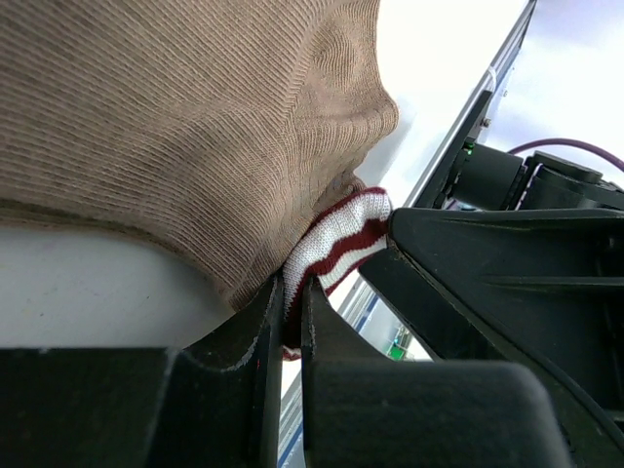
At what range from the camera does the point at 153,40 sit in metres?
0.063

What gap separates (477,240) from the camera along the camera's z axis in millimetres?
132

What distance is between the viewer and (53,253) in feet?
0.217

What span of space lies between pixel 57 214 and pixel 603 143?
0.737 metres

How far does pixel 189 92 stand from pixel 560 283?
0.122 metres

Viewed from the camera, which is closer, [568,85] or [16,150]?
[16,150]

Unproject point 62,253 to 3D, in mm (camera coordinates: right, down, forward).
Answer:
(-44, 3, 68)

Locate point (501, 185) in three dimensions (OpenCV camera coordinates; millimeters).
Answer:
(186, -50, 370)

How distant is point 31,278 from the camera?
6.5 cm

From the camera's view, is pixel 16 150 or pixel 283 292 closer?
pixel 16 150

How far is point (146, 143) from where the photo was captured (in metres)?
0.072

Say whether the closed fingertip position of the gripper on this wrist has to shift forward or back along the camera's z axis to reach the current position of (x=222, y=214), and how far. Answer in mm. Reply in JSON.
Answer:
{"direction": "back", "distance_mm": 51}

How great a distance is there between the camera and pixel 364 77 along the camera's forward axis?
125 mm

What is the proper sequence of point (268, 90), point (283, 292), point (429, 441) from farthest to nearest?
1. point (283, 292)
2. point (268, 90)
3. point (429, 441)

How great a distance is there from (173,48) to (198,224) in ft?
0.135

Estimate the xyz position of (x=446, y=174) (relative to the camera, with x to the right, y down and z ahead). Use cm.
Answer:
(13.3, -6.1, 37.4)

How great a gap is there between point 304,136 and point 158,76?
0.172 ft

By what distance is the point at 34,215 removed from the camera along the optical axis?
0.061 m

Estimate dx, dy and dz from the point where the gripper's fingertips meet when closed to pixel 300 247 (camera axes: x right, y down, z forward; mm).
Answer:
(2, -14, -11)

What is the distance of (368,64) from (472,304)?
0.085 metres

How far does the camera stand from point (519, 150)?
26.71 inches

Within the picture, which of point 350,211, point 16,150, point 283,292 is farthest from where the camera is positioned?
point 350,211

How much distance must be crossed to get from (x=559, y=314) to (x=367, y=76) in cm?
10.1

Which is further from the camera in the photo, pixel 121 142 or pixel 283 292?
pixel 283 292

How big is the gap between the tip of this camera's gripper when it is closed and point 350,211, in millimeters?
35

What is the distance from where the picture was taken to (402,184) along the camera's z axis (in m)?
0.284

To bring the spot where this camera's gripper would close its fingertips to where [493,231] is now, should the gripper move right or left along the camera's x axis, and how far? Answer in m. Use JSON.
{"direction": "right", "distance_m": 0.070}
